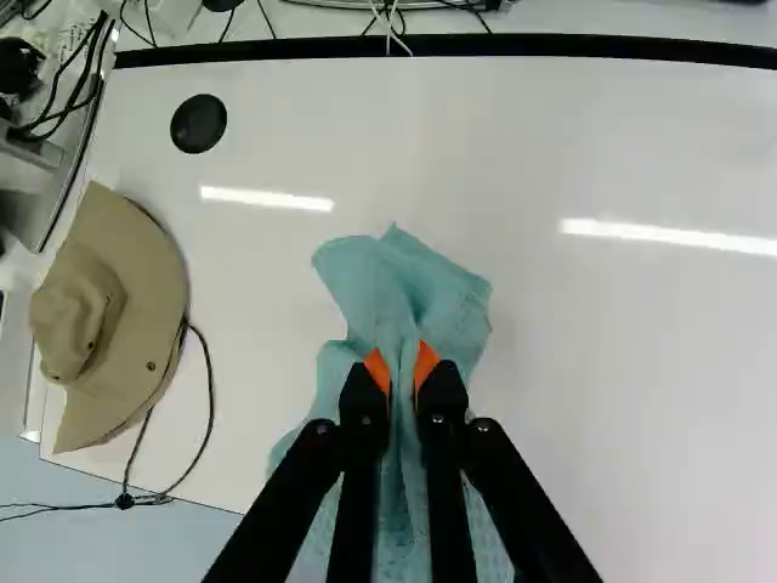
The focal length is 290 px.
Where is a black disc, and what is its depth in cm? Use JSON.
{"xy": [198, 124], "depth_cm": 40.0}
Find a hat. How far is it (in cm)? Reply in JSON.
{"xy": [109, 304], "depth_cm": 35.0}
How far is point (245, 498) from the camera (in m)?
0.353
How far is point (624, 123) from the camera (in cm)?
33.2
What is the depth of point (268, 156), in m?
0.385
